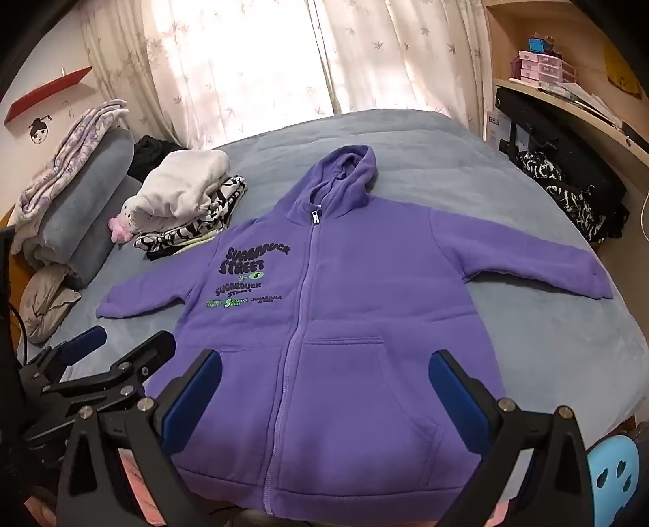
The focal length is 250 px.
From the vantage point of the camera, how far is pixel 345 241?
17.68 inches

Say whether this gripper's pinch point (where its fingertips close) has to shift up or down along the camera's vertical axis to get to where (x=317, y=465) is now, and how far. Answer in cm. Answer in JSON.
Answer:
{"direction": "down", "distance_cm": 14.7}

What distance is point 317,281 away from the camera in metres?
0.394

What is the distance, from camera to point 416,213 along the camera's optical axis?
0.463 m

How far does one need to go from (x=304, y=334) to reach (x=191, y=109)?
1.533m

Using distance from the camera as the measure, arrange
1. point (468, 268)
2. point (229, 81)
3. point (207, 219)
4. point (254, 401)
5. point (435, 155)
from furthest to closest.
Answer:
point (229, 81) > point (435, 155) > point (207, 219) > point (468, 268) > point (254, 401)

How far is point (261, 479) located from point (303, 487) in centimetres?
4.4

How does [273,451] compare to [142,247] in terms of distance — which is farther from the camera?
[142,247]

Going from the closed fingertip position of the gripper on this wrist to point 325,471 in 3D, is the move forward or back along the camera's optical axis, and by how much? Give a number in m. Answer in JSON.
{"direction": "forward", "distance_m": 0.061}

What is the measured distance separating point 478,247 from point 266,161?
2.468ft

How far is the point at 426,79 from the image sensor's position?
2.950 ft

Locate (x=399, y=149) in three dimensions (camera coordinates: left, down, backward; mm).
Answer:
(-242, -419, -698)

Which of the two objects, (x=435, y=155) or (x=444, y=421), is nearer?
(x=444, y=421)

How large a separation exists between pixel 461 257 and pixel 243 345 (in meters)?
0.359

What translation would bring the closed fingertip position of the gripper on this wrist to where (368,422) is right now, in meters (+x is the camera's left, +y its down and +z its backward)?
(-0.045, 0.110, -0.094)

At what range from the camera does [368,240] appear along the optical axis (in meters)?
0.439

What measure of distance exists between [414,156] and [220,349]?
2.352 feet

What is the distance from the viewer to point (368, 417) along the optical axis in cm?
22.9

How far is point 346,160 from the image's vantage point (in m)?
0.607

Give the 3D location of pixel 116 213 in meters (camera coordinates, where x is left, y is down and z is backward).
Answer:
(0.853, -0.272, -0.727)

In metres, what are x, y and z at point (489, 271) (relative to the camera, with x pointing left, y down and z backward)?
(-0.257, -0.013, -0.327)

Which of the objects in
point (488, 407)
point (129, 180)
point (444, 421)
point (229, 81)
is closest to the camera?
point (488, 407)

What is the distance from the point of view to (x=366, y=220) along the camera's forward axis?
482 mm

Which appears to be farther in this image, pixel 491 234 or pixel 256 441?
pixel 491 234

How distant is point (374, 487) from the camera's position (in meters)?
0.171

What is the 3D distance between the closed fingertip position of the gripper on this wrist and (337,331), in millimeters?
196

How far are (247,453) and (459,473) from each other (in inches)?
8.63
